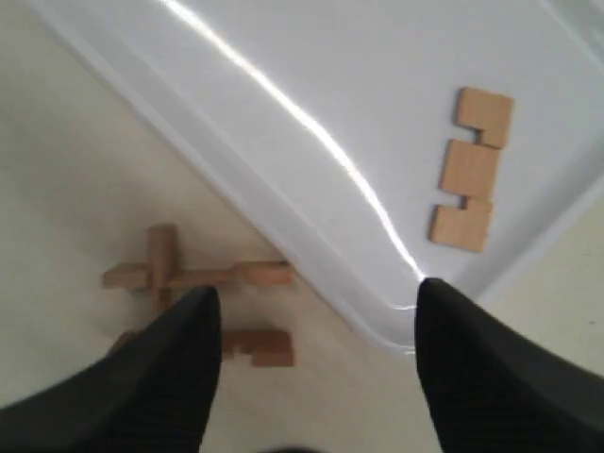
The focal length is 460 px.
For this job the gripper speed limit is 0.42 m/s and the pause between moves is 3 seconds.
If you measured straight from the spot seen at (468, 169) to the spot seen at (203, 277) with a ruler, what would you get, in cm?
13.4

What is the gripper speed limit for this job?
0.42 m/s

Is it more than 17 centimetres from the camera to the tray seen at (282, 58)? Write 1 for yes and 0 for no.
1

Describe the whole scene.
A white tray sits at an angle on a pale surface, with a light brown blocky piece inside it. Darker brown pieces lie outside the tray at the lower left. Two dark gripper fingers reach in from the bottom edge, and the picture is a bit blurry.

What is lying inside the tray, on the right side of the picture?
It is a light brown piece made of squarish sections joined in a row.

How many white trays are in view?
One tray

